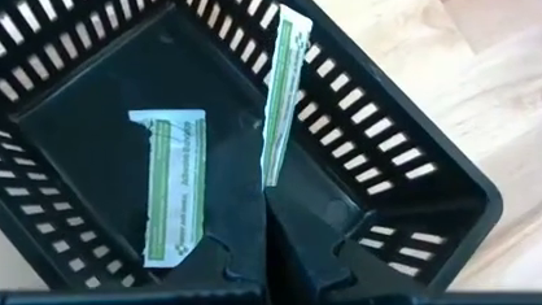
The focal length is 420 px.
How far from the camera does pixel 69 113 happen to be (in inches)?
6.25

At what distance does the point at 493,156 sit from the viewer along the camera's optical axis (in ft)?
0.683

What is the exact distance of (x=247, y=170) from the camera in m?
0.169

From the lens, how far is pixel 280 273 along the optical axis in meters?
0.085

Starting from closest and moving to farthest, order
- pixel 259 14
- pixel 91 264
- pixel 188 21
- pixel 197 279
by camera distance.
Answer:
pixel 197 279 < pixel 91 264 < pixel 259 14 < pixel 188 21

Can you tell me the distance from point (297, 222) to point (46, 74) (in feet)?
0.402

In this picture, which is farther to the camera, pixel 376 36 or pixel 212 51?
pixel 376 36

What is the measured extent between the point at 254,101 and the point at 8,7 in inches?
3.84

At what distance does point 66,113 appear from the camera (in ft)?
0.520

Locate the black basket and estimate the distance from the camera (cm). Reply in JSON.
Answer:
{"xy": [5, 35], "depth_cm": 12.5}

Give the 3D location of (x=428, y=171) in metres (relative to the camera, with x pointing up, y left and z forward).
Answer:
(-0.006, -0.053, 0.150)

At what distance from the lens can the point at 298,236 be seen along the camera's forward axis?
78 mm

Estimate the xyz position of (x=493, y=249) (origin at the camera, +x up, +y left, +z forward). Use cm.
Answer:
(-4.3, -9.7, 19.7)

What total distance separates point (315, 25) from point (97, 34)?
8.6 cm

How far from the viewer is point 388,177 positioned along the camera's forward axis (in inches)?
6.43

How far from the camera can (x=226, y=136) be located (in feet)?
0.568

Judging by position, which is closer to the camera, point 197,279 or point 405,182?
point 197,279

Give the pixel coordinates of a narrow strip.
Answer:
(284, 94)

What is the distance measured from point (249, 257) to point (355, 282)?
0.017 meters
